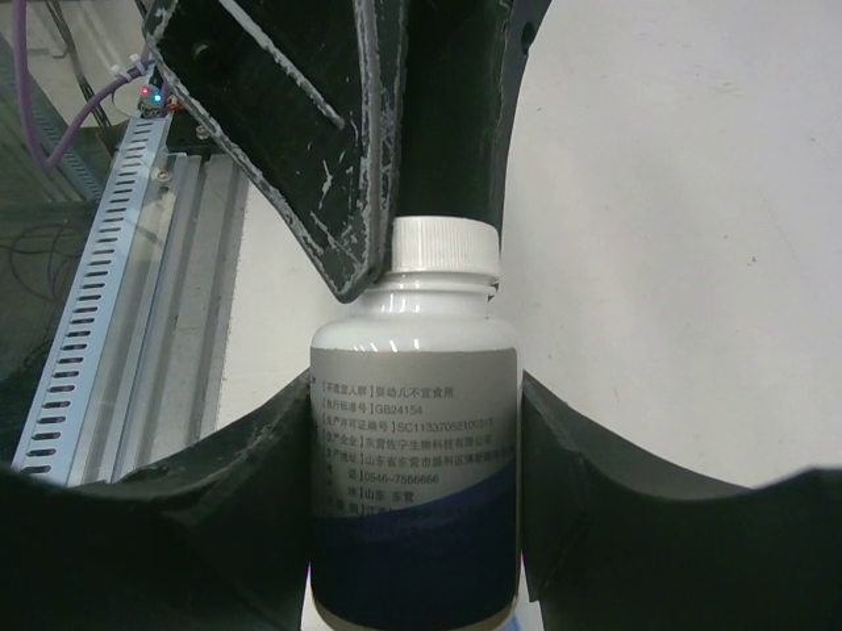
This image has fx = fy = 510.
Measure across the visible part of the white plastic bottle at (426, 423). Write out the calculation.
Real span ≈ 4.4 cm
Endpoints: (313, 423), (517, 423)
Span in the image = 517 - 313 = 204 px
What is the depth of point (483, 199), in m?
0.114
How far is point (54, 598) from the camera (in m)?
0.043
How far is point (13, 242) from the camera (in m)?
0.825
